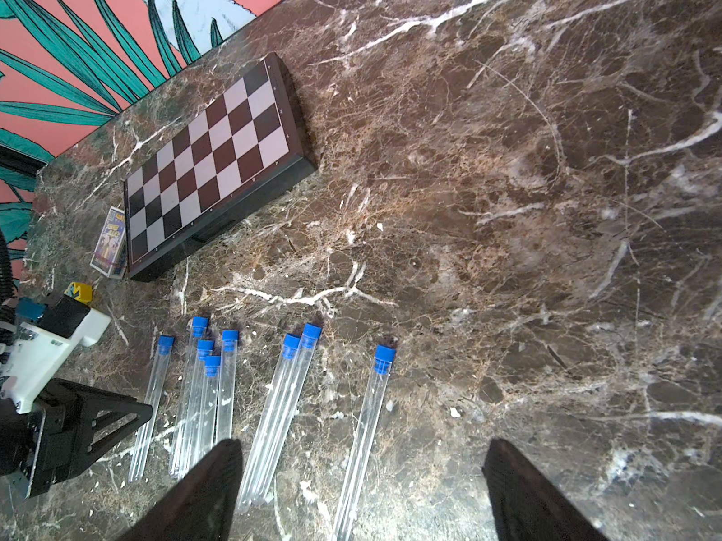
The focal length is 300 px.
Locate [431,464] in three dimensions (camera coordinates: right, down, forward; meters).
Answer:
(0.053, 0.136, 0.224)

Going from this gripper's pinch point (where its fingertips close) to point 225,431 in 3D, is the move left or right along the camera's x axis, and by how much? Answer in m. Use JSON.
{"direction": "left", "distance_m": 0.139}

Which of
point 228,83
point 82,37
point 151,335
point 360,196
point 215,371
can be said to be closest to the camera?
point 360,196

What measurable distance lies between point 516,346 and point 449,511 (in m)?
0.121

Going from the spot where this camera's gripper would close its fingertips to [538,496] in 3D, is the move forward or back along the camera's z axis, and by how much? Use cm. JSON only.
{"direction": "back", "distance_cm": 2.8}

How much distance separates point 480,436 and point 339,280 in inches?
6.47

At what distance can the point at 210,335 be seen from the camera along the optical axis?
1.131ft

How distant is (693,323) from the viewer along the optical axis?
0.179 meters

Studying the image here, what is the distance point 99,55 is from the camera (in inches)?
18.81

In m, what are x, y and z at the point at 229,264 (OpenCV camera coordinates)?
(-0.153, -0.006, 0.354)

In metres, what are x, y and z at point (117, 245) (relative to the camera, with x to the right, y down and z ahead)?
(-0.344, -0.032, 0.429)

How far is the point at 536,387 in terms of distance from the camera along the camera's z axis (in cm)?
20.6

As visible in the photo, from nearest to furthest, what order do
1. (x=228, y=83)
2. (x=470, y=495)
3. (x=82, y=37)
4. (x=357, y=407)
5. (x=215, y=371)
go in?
1. (x=470, y=495)
2. (x=357, y=407)
3. (x=215, y=371)
4. (x=228, y=83)
5. (x=82, y=37)

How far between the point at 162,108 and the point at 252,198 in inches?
11.50

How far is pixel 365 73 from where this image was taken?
12.64 inches

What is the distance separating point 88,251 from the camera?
0.498 metres

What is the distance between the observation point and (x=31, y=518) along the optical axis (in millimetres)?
423

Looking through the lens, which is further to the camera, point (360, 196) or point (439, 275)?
point (360, 196)

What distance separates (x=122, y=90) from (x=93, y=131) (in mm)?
139

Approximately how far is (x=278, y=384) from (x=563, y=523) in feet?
0.878

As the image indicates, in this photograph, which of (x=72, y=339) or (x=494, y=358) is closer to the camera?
(x=494, y=358)

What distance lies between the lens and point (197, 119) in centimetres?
38.1

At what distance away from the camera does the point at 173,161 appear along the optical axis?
389mm

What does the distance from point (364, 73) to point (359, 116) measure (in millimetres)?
47

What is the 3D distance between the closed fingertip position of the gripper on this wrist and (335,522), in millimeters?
208

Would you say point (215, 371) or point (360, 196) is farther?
point (215, 371)

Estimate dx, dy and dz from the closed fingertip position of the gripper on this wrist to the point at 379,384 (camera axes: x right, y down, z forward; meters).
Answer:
(0.015, 0.037, 0.158)
